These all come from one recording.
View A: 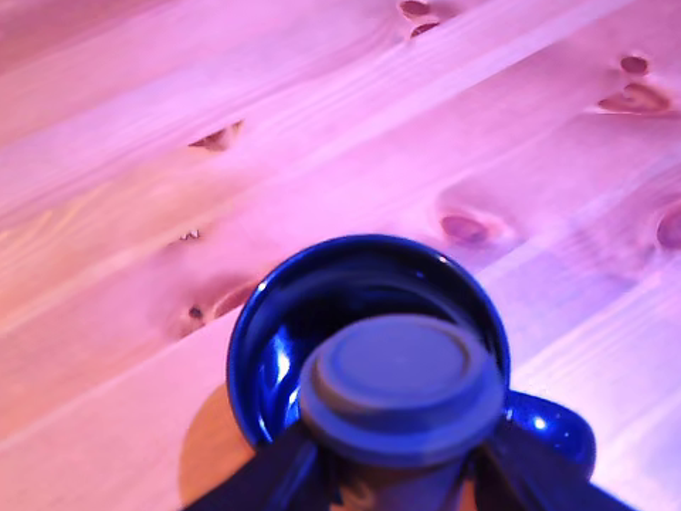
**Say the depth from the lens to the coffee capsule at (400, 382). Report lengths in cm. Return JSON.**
{"answer_cm": 10.0}

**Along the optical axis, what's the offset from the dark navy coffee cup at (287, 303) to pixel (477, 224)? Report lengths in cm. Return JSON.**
{"answer_cm": 10.1}

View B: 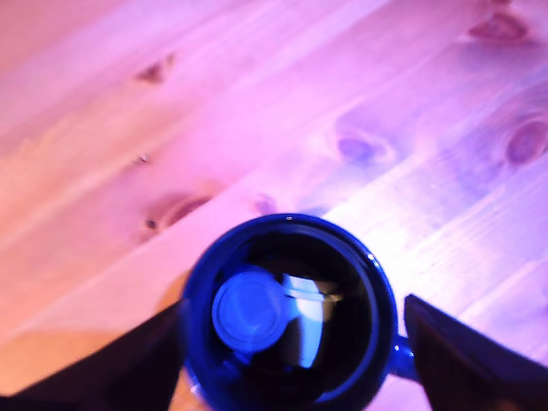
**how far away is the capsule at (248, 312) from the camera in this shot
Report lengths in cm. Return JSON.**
{"answer_cm": 19.2}

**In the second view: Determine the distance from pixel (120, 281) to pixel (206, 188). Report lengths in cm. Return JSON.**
{"answer_cm": 7.1}

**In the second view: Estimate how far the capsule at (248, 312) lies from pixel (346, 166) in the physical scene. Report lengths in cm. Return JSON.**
{"answer_cm": 11.3}

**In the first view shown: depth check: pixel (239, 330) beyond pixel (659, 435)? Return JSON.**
{"answer": false}

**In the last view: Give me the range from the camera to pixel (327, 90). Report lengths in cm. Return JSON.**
{"answer_cm": 27.1}

